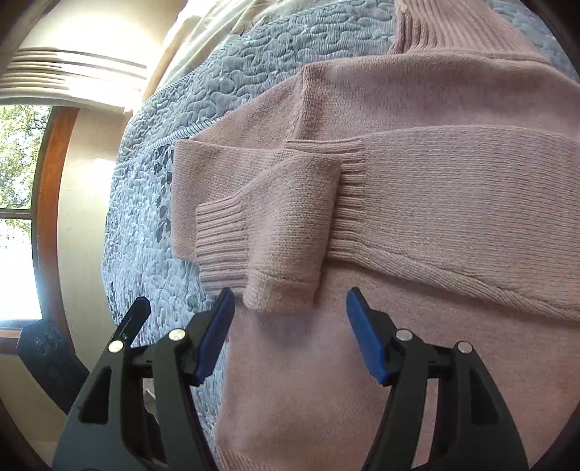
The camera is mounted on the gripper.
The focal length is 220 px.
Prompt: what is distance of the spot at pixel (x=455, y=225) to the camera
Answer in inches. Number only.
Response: 4.3

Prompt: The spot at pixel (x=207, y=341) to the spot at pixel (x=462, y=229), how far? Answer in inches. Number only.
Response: 5.9

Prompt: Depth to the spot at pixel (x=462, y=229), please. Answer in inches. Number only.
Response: 4.2

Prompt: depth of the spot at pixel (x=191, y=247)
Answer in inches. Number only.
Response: 9.0

